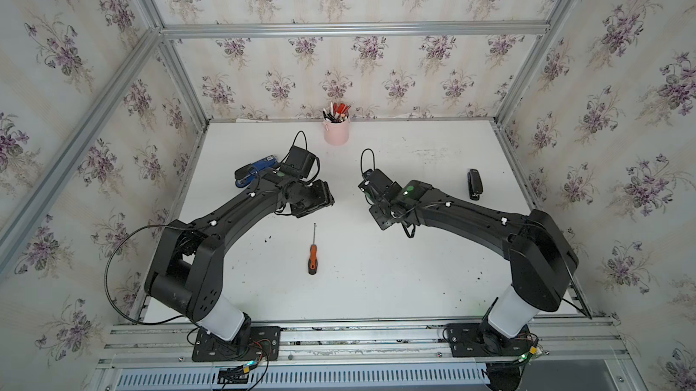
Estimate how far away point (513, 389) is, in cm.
69.3
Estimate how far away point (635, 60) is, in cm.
72.2
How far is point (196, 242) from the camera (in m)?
0.48
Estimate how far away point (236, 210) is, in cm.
52.5
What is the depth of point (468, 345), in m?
0.74
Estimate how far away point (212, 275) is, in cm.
45.4
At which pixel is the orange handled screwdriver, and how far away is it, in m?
(313, 262), 0.852 m
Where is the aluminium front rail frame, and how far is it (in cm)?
(570, 345), 76.0 cm
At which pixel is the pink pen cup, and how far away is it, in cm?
(335, 134), 114.0 cm
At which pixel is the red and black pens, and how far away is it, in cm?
(337, 113), 111.0 cm
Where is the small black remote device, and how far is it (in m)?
(474, 180), 1.011 m
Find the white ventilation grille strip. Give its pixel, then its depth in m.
(429, 377), 0.713 m
